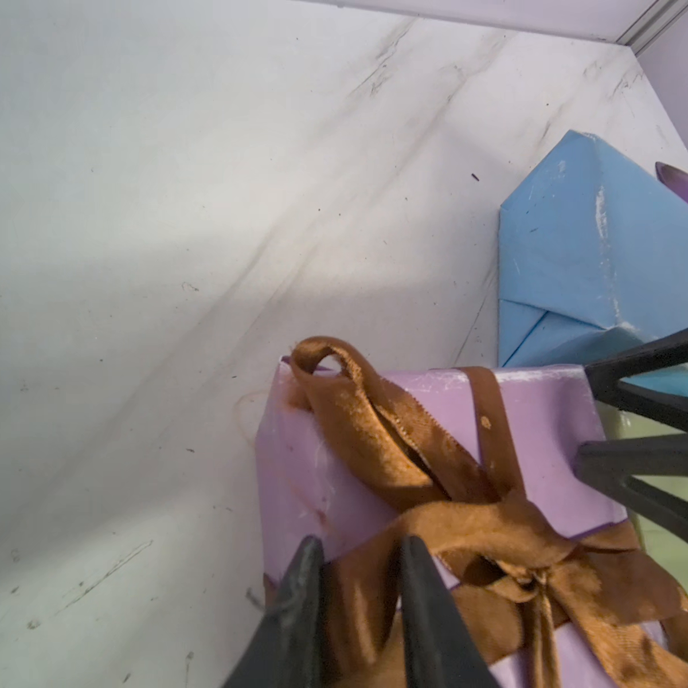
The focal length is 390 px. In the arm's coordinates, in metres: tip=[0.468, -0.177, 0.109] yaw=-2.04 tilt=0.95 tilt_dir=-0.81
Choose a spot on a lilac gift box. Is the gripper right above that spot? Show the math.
Lilac gift box: pixel (322, 488)
Spot straight below the gripper: (369, 557)
Gap right in the image ≈ -0.010 m
Gap up in the image ≈ 0.016 m
Image right, in the arm's axes = (cos(yaw), sin(yaw)) = (cos(-2.04), sin(-2.04)) = (-0.452, -0.892)
Image up, in the arm's axes = (-sin(yaw), cos(yaw)) = (0.892, -0.452)
Move = gap right × image right + gap up × image up = -0.010 × (-0.452, -0.892) + 0.016 × (0.892, -0.452) = (0.019, 0.002) m
Goal = tip + move = (0.468, -0.177) + (0.019, 0.002) = (0.487, -0.175) m
Distance to move = √(0.019² + 0.002²) = 0.019 m
Lined up (within 0.02 m)? 0.019 < 0.02, so yes
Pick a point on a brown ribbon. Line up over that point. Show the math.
Brown ribbon: pixel (536, 579)
Spot straight below the gripper: (369, 557)
Gap right in the image ≈ 0.059 m
Gap up in the image ≈ -0.008 m
Image right, in the arm's axes = (cos(yaw), sin(yaw)) = (cos(-2.04), sin(-2.04)) = (-0.452, -0.892)
Image up, in the arm's axes = (-sin(yaw), cos(yaw)) = (0.892, -0.452)
Move = gap right × image right + gap up × image up = 0.059 × (-0.452, -0.892) + (-0.008) × (0.892, -0.452) = (-0.034, -0.049) m
Goal = tip + move = (0.468, -0.177) + (-0.034, -0.049) = (0.434, -0.226) m
Distance to move = √((-0.034)² + (-0.049)²) = 0.060 m
Lined up before moving (within 0.02 m)? 0.060 ≥ 0.02, so no
